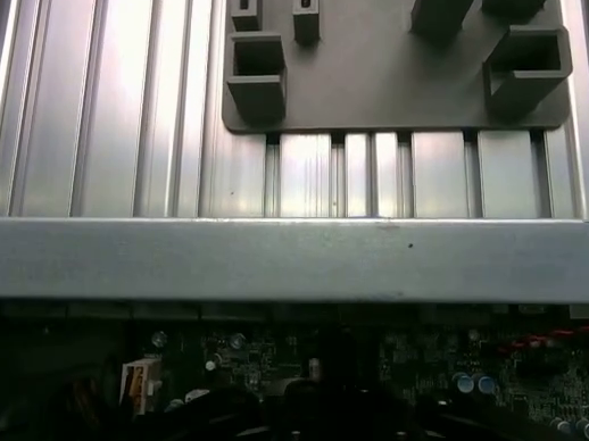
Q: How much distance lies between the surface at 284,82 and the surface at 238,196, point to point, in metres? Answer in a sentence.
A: A string stretched from the surface at 284,82 to the surface at 238,196 would measure 0.074 metres.
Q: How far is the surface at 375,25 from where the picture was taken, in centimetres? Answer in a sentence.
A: The range from the camera to the surface at 375,25 is 28.2 centimetres.
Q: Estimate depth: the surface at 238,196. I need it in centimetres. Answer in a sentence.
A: The surface at 238,196 is at a depth of 27.1 centimetres.
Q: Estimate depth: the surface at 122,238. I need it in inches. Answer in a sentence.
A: The estimated depth of the surface at 122,238 from the camera is 3.6 inches.
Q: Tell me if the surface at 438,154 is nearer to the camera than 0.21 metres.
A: No.
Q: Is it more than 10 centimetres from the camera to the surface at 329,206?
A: Yes.
